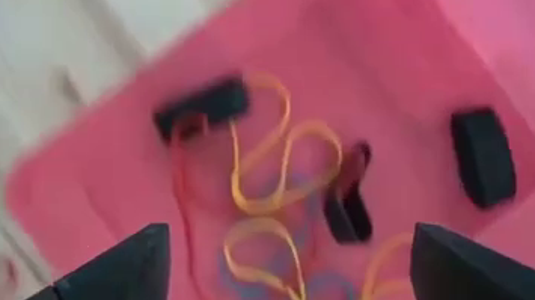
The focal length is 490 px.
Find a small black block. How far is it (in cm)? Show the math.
Location: (486, 160)
Opposite edges: (473, 109), (495, 206)
Span in pixels = √((495 - 473)² + (206 - 109)²) = 99 px
Real span ≈ 5.5 cm
Distance = focal length × real span / span in pixels = 490 × 5.5 / 99 = 27.2 cm
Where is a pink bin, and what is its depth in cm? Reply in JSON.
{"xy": [404, 26], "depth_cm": 28.6}
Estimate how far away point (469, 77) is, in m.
0.286
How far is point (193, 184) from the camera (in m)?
0.289
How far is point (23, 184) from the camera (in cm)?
23.6
